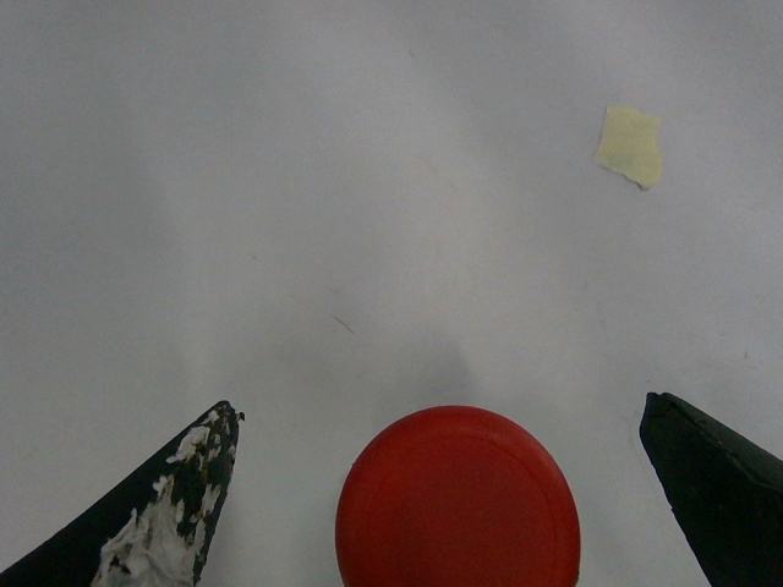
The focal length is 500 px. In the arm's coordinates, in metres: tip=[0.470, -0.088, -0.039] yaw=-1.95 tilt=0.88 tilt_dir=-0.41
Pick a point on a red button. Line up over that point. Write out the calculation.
Red button: at (458, 502)
Where the gripper would land: (447, 416)
Error right in the picture ≈ -0.001 m
Error up in the picture ≈ -0.016 m
Picture right, in the arm's axes = (cos(yaw), sin(yaw)) = (cos(-1.95), sin(-1.95)) = (-0.370, -0.929)
Picture up, in the arm's axes = (-sin(yaw), cos(yaw)) = (0.929, -0.370)
Move = error right × picture right + error up × picture up = -0.001 × (-0.370, -0.929) + (-0.016) × (0.929, -0.370) = (-0.014, 0.007) m
Goal = tip + move = (0.470, -0.088) + (-0.014, 0.007) = (0.456, -0.081) m
Distance to move = √((-0.014)² + 0.007²) = 0.016 m
Already lined up (within 0.02 m)? 0.016 < 0.02, so yes
